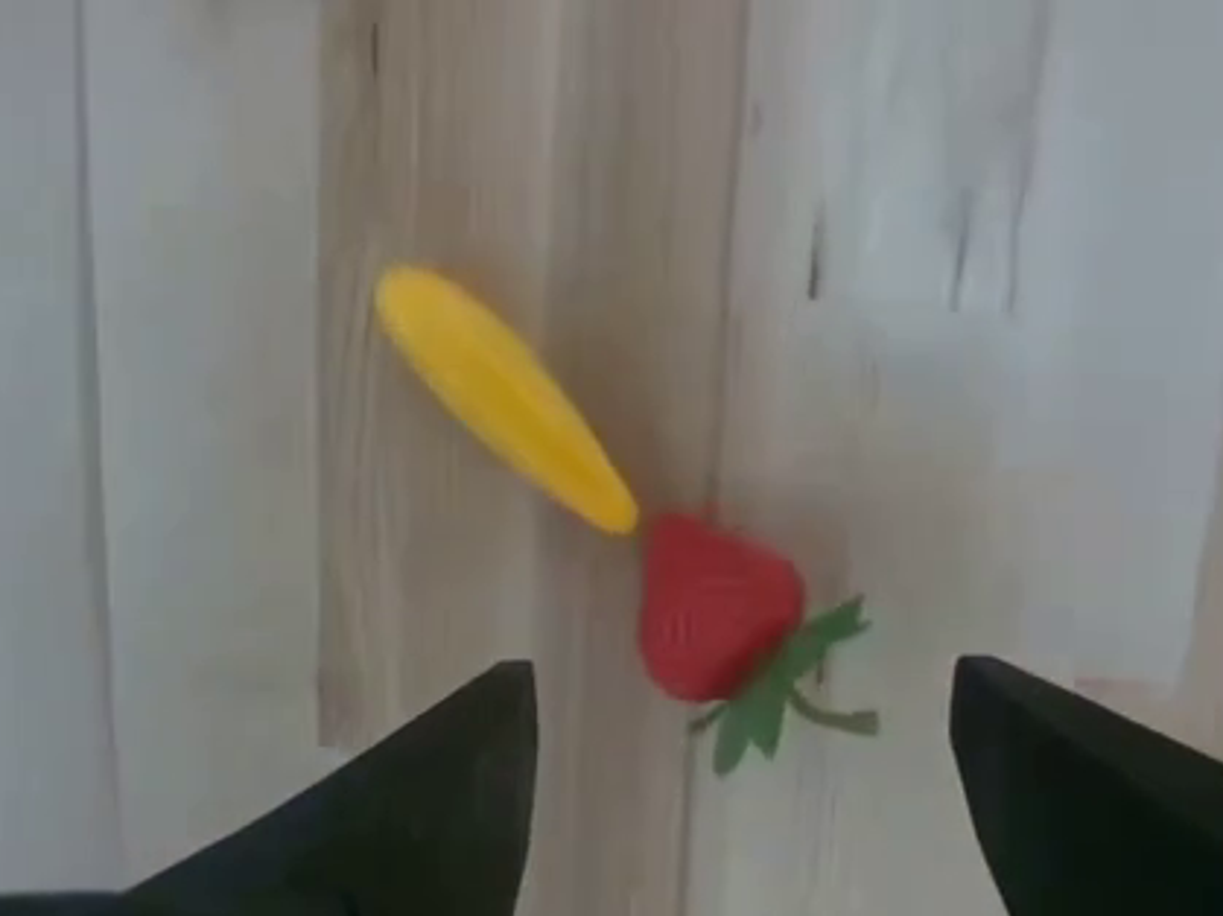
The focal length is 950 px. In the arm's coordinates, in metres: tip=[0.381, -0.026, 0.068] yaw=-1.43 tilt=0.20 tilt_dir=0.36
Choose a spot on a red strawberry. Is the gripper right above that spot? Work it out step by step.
Red strawberry: pixel (722, 611)
Where the gripper would land: (729, 583)
Gap right in the picture ≈ -0.001 m
Gap up in the picture ≈ -0.005 m
Picture right, in the arm's axes = (cos(yaw), sin(yaw)) = (cos(-1.43), sin(-1.43)) = (0.140, -0.990)
Picture up, in the arm's axes = (-sin(yaw), cos(yaw)) = (0.990, 0.140)
Move = gap right × picture right + gap up × picture up = -0.001 × (0.140, -0.990) + (-0.005) × (0.990, 0.140) = (-0.005, 0.000) m
New position = tip + move = (0.381, -0.026) + (-0.005, 0.000) = (0.376, -0.026) m
Distance to move = √((-0.005)² + 0.000²) = 0.005 m
Lined up (within 0.02 m)? 0.005 < 0.02, so yes
